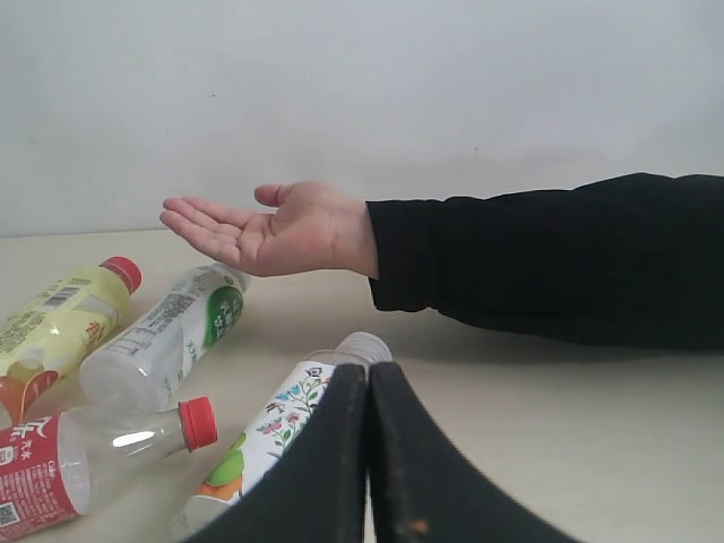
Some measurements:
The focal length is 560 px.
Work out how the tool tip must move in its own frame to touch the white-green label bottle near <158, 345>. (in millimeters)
Left 139 millimeters; down 125 millimeters; forward 242 millimeters
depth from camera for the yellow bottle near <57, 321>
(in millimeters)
Around 434 millimeters
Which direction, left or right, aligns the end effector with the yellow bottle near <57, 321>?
Left
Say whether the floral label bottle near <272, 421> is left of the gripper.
Yes
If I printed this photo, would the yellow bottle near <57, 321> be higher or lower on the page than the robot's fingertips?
Higher
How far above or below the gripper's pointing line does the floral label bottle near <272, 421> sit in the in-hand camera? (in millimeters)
Down 131 millimeters
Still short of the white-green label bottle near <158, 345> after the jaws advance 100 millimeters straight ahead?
Yes
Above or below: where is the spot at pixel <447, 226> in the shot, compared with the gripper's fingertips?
Above
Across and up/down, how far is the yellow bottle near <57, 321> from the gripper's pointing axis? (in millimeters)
Left 232 millimeters; down 130 millimeters
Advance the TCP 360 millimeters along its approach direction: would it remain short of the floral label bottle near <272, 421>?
No
